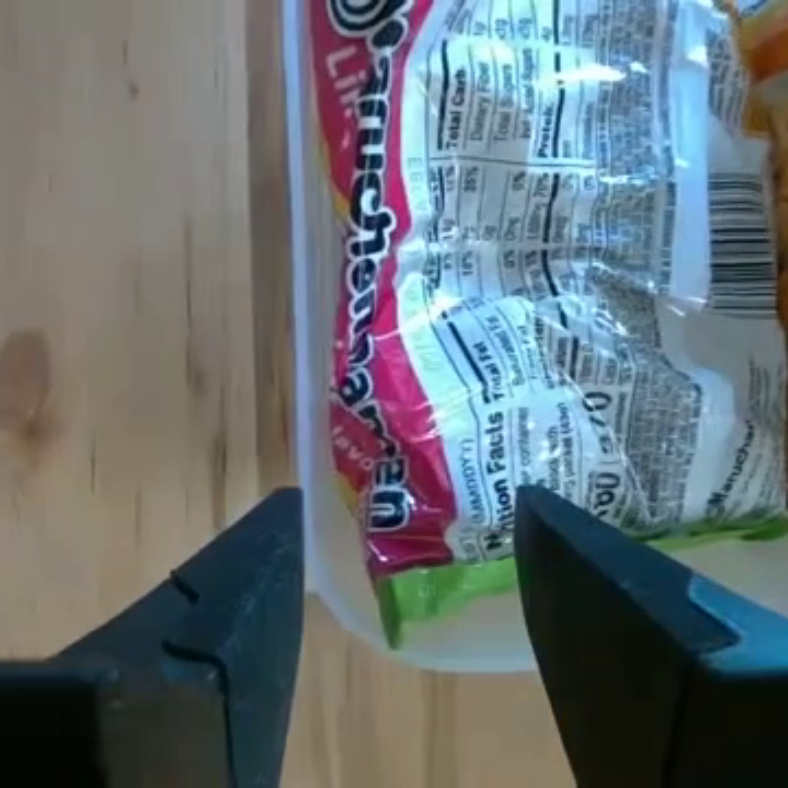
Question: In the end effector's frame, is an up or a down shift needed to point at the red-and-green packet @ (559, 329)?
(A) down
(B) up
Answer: (B) up

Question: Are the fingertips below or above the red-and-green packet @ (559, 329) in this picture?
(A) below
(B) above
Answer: (A) below

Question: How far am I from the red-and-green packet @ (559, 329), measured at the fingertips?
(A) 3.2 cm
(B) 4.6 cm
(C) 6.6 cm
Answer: (B) 4.6 cm

